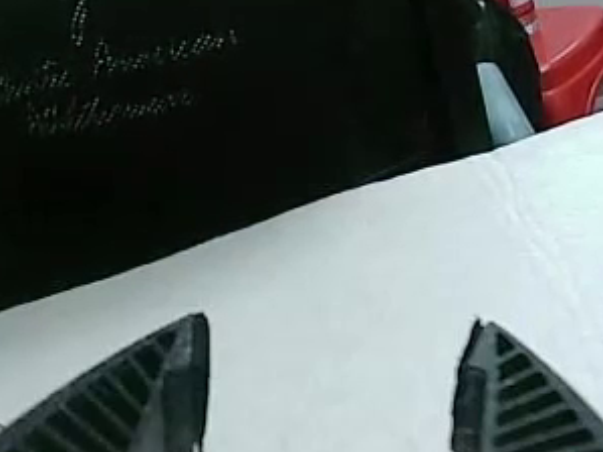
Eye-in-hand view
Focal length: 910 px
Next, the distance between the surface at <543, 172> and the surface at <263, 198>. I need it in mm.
264 millimeters

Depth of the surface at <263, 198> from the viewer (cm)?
66.8 centimeters

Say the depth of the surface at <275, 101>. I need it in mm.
613 millimeters

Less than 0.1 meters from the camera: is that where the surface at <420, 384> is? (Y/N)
N

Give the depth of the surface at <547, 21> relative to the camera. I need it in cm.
164.0 centimeters

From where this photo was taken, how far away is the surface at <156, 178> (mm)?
632 millimeters

